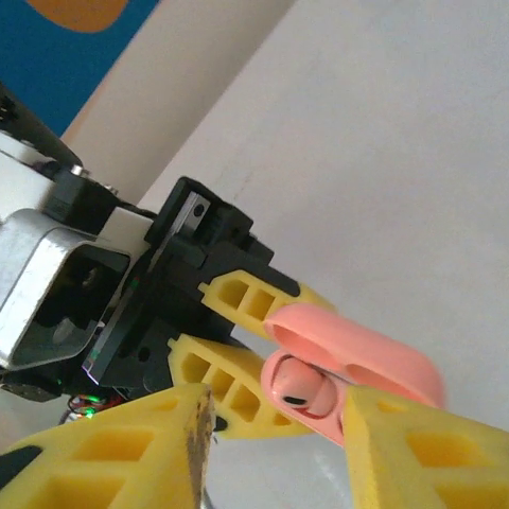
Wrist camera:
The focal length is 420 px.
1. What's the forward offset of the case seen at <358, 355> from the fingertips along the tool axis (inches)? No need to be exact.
Approx. 1 inch.
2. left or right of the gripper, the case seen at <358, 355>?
Right.
